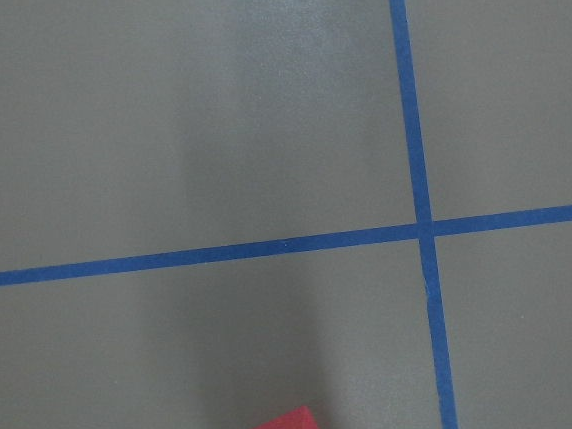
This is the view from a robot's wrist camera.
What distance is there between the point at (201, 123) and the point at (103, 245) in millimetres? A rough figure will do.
110mm or so.
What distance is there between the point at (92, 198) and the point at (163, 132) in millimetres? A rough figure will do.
69mm or so.
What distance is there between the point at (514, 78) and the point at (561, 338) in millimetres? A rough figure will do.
171mm or so.
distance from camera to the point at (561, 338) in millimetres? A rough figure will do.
Looks like 297mm.
